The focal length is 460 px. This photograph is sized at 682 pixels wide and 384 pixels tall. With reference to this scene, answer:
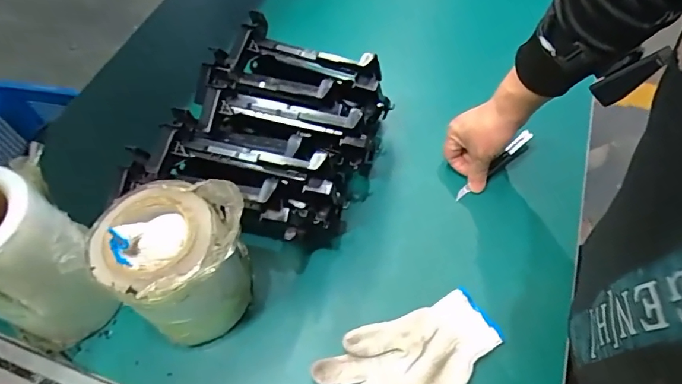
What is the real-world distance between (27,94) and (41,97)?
1.37 inches

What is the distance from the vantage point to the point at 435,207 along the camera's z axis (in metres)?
0.620

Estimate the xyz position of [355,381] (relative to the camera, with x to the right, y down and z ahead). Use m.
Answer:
(0.016, 0.204, 0.499)

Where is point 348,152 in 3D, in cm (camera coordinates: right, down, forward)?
(0.9, -4.7, 55.4)

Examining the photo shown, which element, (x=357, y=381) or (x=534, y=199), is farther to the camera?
(x=534, y=199)

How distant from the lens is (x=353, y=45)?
1058 mm

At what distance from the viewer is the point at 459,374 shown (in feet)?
1.620

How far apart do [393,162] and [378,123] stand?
66 millimetres

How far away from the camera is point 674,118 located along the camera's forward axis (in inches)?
9.62

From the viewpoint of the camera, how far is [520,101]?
0.524m

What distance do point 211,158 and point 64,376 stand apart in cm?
27.6

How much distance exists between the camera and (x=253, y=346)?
535mm

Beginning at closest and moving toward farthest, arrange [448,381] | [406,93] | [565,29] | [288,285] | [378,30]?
[565,29] < [448,381] < [288,285] < [378,30] < [406,93]

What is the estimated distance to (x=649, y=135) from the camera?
288 millimetres

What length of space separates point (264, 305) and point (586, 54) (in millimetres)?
439

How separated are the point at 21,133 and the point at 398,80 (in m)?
1.125

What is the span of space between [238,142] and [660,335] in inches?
16.70

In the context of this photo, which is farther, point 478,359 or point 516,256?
point 516,256

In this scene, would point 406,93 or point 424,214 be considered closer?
point 424,214

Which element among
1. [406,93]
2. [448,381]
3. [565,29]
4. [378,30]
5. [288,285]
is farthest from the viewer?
[406,93]

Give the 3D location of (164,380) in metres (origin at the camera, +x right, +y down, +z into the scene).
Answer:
(-0.196, 0.209, 0.517)

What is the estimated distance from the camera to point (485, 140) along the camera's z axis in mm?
569

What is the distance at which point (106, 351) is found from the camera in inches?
21.41
